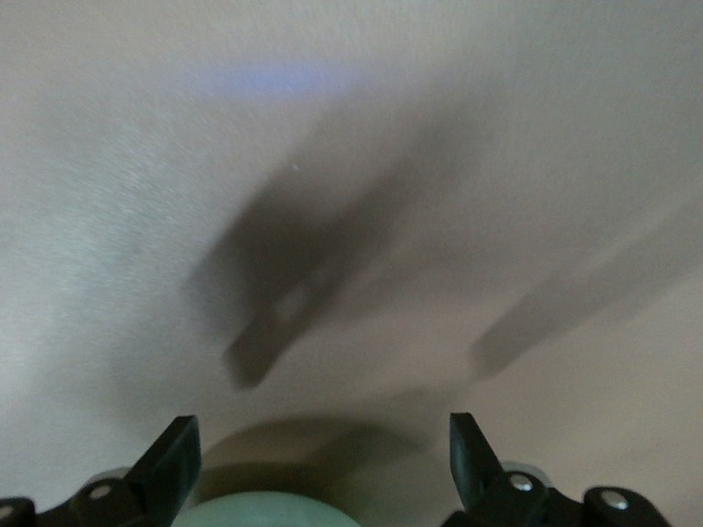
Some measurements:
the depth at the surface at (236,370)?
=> 16.2 centimetres
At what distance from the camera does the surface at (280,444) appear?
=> 18.4 centimetres
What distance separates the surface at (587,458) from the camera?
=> 19.4 centimetres
